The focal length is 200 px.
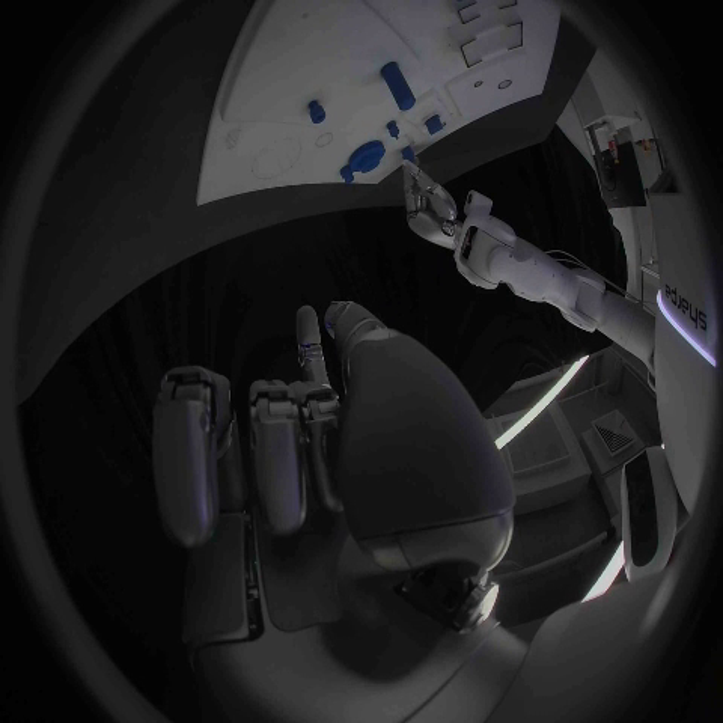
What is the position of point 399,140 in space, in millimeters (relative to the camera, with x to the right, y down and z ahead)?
(69, -283, 250)

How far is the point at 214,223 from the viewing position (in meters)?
0.225

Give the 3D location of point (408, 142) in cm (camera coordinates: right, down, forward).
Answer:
(8.9, -29.7, 26.3)

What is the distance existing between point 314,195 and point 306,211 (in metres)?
0.059

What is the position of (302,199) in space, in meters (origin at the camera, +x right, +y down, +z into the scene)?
(-0.099, -0.234, 0.317)

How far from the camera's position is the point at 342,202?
0.429 meters

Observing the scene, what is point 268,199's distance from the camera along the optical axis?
25.9 centimetres

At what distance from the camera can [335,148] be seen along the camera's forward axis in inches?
8.35

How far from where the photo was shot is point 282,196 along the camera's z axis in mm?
272

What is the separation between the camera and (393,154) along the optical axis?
0.949ft

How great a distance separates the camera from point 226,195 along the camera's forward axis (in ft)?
0.598

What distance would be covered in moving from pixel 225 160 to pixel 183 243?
142 mm

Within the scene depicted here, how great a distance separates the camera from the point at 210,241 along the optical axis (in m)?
0.256

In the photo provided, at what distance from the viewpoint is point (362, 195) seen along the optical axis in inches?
17.21
